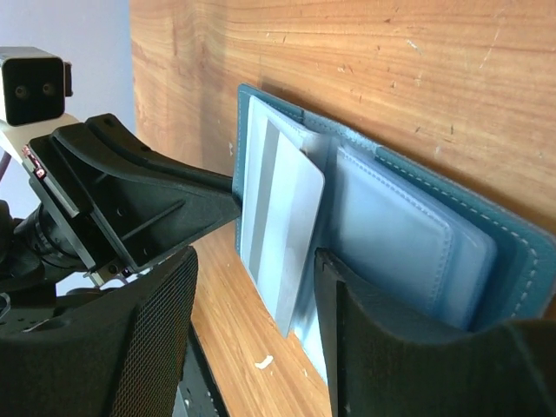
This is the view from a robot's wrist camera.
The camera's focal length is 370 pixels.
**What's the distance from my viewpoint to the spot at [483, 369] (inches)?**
1.5 in

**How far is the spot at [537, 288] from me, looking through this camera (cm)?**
7.7 cm

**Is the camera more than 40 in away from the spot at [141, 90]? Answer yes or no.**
No

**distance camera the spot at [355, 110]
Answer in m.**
0.129 m

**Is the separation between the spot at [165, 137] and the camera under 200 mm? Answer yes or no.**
No

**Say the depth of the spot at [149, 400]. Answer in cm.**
8.8 cm

